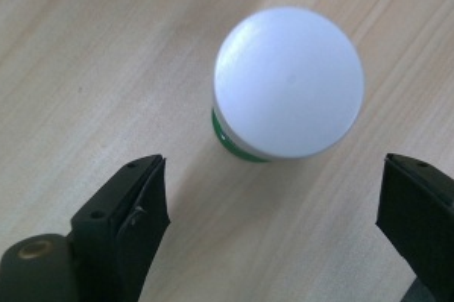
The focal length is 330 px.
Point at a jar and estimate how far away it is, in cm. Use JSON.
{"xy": [287, 82], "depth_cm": 8.5}
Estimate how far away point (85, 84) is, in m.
0.132
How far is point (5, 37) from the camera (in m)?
0.129
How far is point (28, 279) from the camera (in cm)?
5.5
